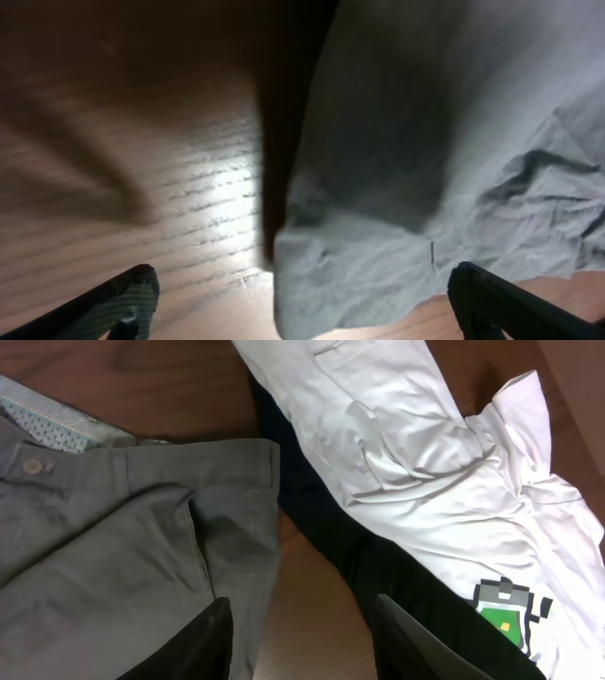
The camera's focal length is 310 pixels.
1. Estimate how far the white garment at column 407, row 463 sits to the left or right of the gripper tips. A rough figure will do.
About 12 cm right.
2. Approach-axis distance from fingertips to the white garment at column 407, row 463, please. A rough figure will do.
Around 26 cm forward.
